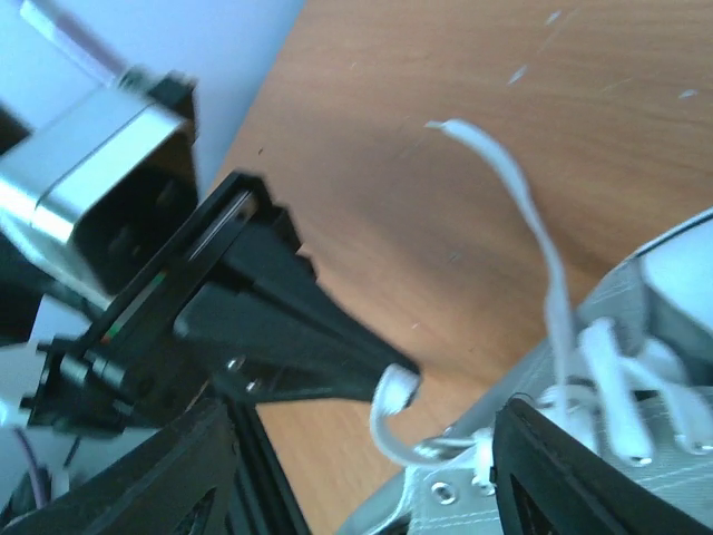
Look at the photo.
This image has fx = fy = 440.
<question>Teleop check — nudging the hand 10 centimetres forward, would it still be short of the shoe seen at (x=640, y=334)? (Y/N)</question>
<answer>N</answer>
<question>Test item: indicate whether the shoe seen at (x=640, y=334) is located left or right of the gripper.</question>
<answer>right</answer>
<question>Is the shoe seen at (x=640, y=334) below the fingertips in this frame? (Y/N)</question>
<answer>N</answer>
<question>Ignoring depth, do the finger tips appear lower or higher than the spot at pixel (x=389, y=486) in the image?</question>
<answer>higher</answer>
